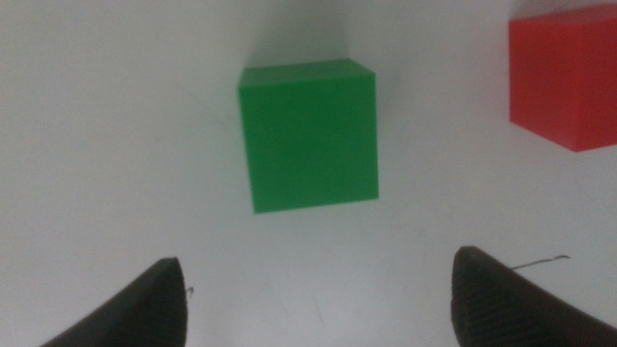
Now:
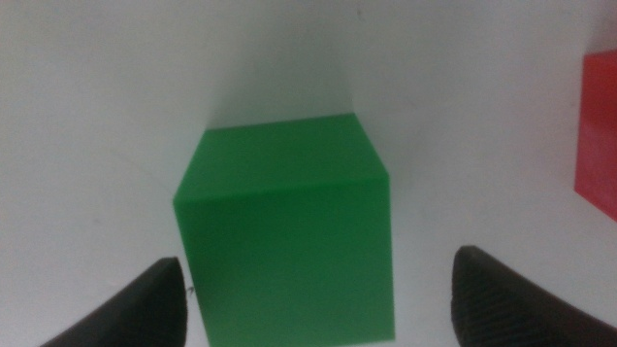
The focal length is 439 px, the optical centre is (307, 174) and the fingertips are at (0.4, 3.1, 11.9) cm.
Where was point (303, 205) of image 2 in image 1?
[317, 94]
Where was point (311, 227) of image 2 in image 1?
[322, 111]
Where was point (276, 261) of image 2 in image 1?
[298, 134]
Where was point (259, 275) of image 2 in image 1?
[286, 144]
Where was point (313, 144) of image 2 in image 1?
[322, 70]
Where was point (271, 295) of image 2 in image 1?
[293, 159]
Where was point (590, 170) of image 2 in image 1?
[522, 105]
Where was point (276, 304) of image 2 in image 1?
[296, 166]
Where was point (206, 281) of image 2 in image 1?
[255, 144]
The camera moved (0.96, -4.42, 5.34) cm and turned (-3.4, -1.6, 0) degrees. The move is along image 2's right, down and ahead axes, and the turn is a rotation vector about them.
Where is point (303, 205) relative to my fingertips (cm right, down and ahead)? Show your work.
In image 1: (317, 94)
Lens distortion: small
Corrected for the turn = (317, 94) rotated by (3.4, 1.6, 0) degrees = (329, 67)
Shift in y = 67 - 205 = -138 px
Pixels from centre = 67 - 174 = -107 px
Depth = (focal length · move down - pixels from centre · move ahead) / shift = (439 · (-4.42) - (-107) · 5.34) / (-138) = (-1940.38 - (-571.38)) / (-138) = -1369 / (-138) = 9.9 cm
Right of the camera = (x - centre x) · depth / focal length = (303 - 307) · 9.9 / 439 = -0.1 cm
Down from the camera = (y - centre y) · depth / focal length = (205 - 174) · 9.9 / 439 = 0.7 cm
Offset = (right, down, depth) - fingertips = (-0.1, 0.7, 9.9) - (0.4, 3.1, 11.9) = (-0.5, -2.4, -2.0) cm
If I closed now, would that point be between the fingertips? no
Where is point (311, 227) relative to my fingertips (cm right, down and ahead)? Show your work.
In image 1: (322, 111)
Lens distortion: small
Corrected for the turn = (322, 111) rotated by (3.4, 1.6, 0) degrees = (335, 84)
Shift in y = 84 - 227 = -143 px
Pixels from centre = 84 - 174 = -90 px
Depth = (focal length · move down - pixels from centre · move ahead) / shift = (439 · (-4.42) - (-90) · 5.34) / (-143) = (-1940.38 - (-480.6)) / (-143) = -1459.78 / (-143) = 10.2 cm
Right of the camera = (x - centre x) · depth / focal length = (311 - 307) · 10.2 / 439 = 0.1 cm
Down from the camera = (y - centre y) · depth / focal length = (227 - 174) · 10.2 / 439 = 1.2 cm
Offset = (right, down, depth) - fingertips = (0.1, 1.2, 10.2) - (0.4, 3.1, 11.9) = (-0.3, -1.9, -1.7) cm
If I closed now, would that point be between the fingertips? no
